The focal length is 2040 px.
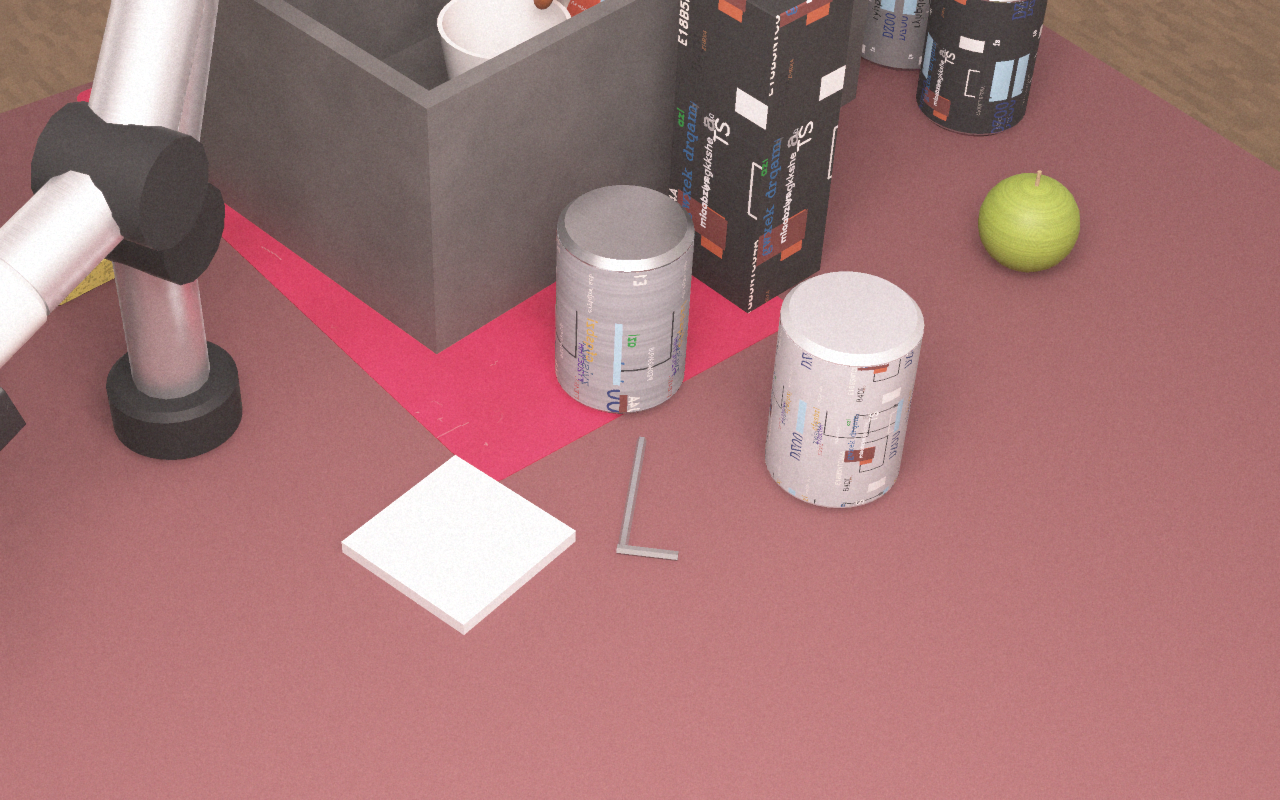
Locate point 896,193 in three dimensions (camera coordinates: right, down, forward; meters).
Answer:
(0.164, -0.132, 1.308)

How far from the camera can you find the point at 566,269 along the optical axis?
1092 millimetres

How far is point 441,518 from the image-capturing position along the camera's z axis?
1071 millimetres

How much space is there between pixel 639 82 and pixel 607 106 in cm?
2.7

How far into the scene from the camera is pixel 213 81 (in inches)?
47.57

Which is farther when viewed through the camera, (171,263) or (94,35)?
(94,35)

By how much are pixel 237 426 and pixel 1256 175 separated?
2.233 feet

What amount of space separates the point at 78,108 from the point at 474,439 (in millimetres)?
306

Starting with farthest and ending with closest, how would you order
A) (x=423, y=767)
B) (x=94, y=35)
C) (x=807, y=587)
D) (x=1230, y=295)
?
(x=94, y=35), (x=1230, y=295), (x=807, y=587), (x=423, y=767)

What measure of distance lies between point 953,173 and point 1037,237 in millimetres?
126

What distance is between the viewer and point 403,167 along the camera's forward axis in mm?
1105

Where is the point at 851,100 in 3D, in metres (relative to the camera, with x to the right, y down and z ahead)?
(0.143, -0.203, 1.382)

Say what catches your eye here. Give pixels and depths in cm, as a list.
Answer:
- hex key [629,513]: 108.3 cm

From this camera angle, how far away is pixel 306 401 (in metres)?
1.144

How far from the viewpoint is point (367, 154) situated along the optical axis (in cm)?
112.5

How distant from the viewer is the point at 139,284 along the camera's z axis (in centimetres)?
103.7

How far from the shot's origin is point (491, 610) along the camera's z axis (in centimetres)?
103.4

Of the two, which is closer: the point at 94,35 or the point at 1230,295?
the point at 1230,295
